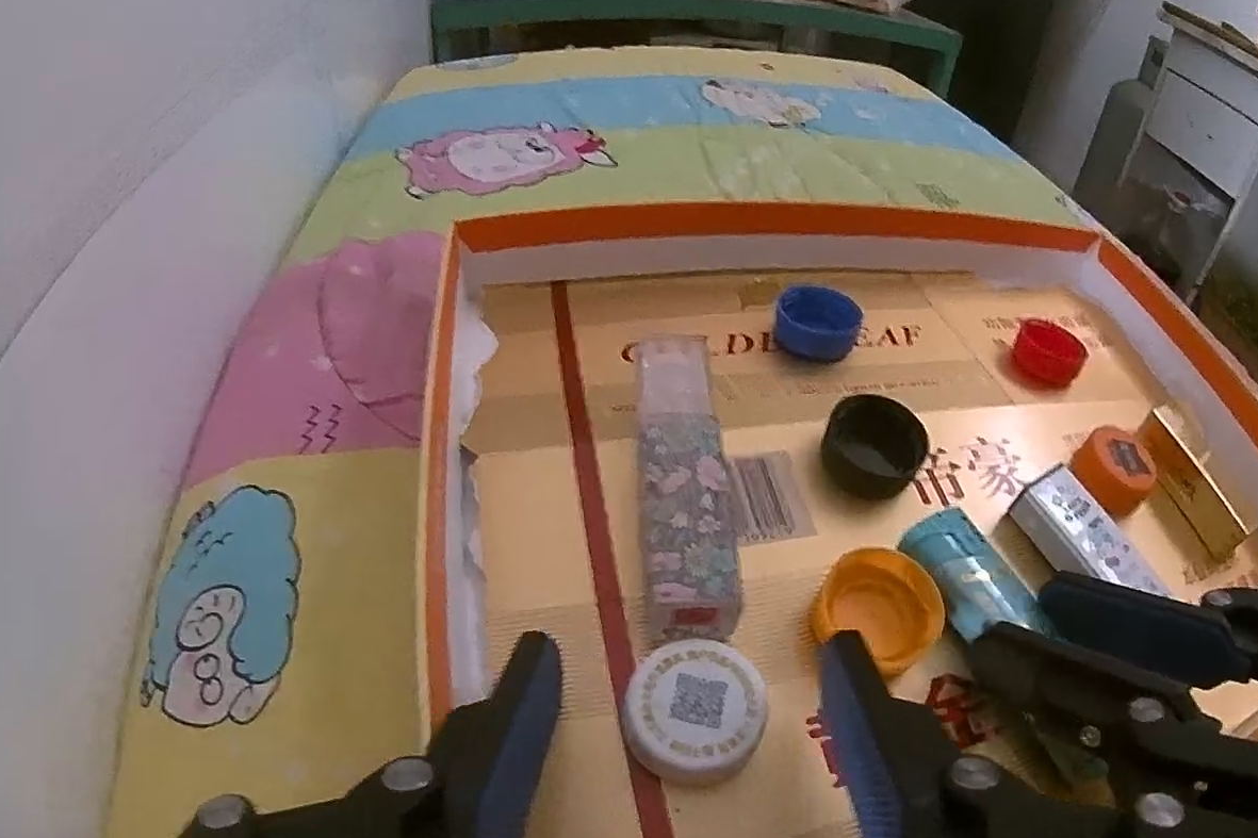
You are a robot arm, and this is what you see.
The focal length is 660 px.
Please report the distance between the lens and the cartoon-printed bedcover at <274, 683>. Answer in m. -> 0.128
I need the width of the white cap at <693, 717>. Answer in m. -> 0.029
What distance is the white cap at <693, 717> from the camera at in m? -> 0.124
